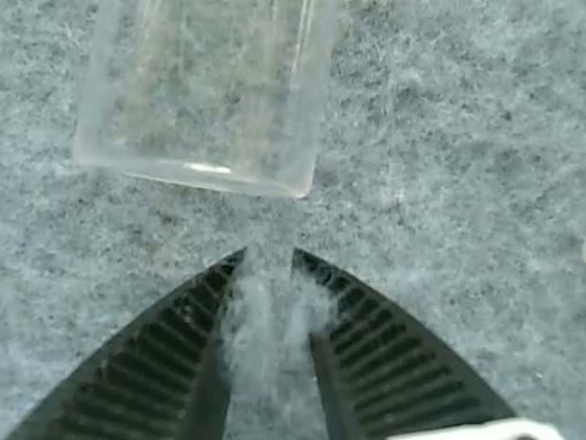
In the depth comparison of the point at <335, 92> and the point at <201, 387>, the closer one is the point at <201, 387>.
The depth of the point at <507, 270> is 13.4 cm.
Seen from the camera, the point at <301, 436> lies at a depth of 13.4 cm.
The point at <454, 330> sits 13.4 cm from the camera.
